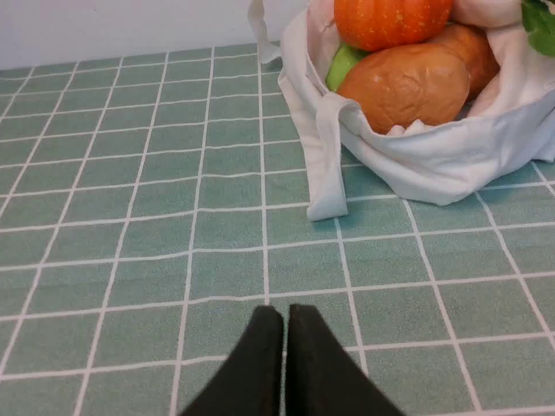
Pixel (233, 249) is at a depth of 317 mm.
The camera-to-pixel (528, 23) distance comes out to 306 mm.
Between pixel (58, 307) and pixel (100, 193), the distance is 100 mm.
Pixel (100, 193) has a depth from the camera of 368 mm.
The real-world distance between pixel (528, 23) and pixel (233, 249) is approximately 217 mm.
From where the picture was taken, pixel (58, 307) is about 292 mm away.
